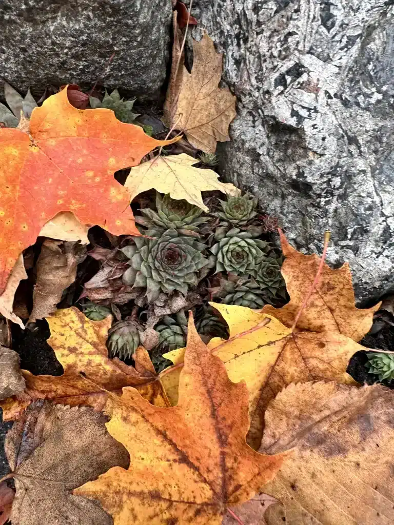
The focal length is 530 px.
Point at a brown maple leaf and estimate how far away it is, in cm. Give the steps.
Position in the image: (322, 299)
Endpoints: (282, 266), (365, 333)
Apparent span = sqrt((365 - 282)^2 + (333 - 266)^2) = 107 px
Real span: about 6.4 cm
Depth = focal length * real span / apparent span = 530 * 6.4 / 107 = 31.7 cm
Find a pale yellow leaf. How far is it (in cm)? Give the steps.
Position in the image: (176, 179)
Endpoints: (130, 173), (239, 190)
Apparent span = sqrt((239 - 130)^2 + (190 - 173)^2) = 110 px
Real span: about 6.9 cm
Depth = focal length * real span / apparent span = 530 * 6.9 / 110 = 33.2 cm
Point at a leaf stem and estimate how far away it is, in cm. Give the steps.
Position in the image: (221, 344)
Endpoints: (158, 376), (270, 320)
Apparent span = sqrt((270 - 158)^2 + (376 - 320)^2) = 125 px
Real span: about 7.3 cm
Depth = focal length * real span / apparent span = 530 * 7.3 / 125 = 31.0 cm
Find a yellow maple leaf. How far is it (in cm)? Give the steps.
Position in the image: (269, 358)
Endpoints: (161, 372), (362, 348)
Apparent span = sqrt((362 - 161)^2 + (372 - 348)^2) = 202 px
Real span: about 11.8 cm
Depth = focal length * real span / apparent span = 530 * 11.8 / 202 = 31.0 cm
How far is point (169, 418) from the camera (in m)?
0.271
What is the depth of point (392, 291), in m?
0.351
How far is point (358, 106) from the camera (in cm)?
30.9
